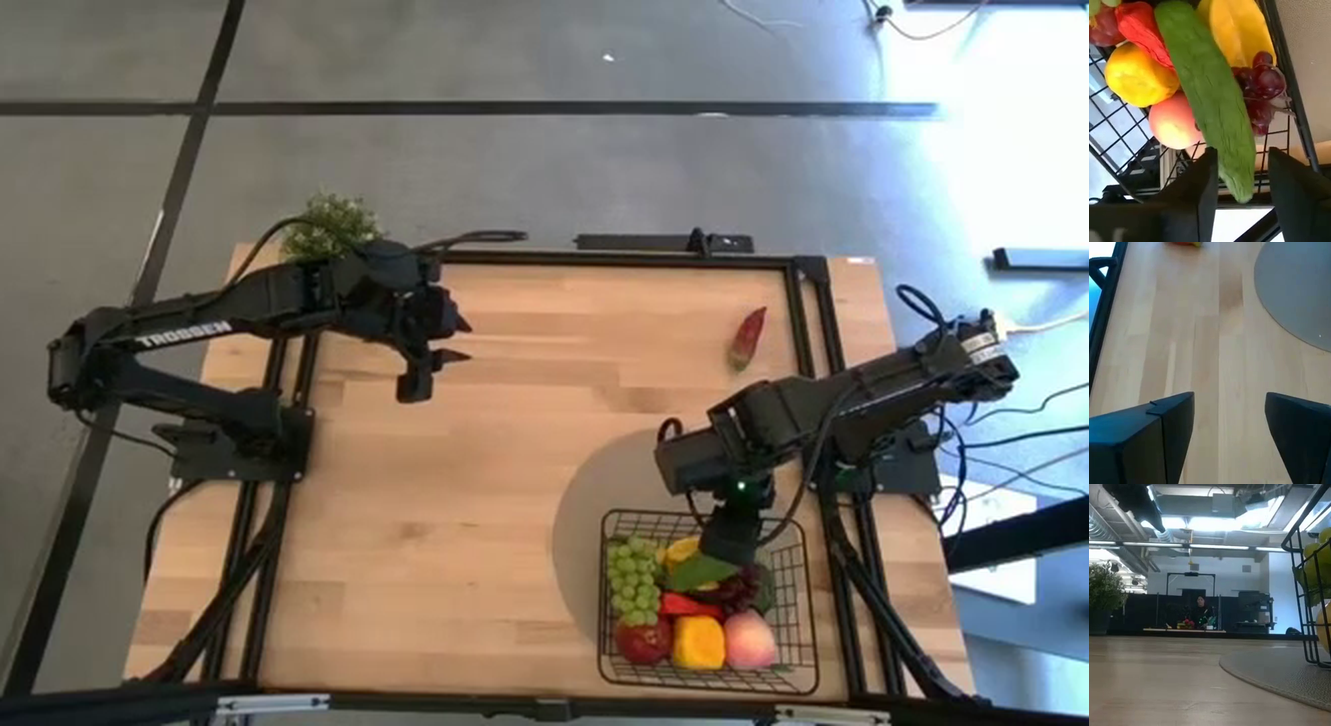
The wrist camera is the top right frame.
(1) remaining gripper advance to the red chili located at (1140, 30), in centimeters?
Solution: 8.7 centimeters more.
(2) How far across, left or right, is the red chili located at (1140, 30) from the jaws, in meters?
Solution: Roughly 0.075 meters left.
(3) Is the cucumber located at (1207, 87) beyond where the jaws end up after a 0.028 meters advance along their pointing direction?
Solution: Yes
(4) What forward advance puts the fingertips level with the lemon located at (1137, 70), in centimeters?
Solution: Roughly 10.1 centimeters.
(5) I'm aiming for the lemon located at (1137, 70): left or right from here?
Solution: The answer is left.
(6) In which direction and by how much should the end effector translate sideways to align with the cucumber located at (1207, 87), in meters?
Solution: Close to 0.021 meters left.
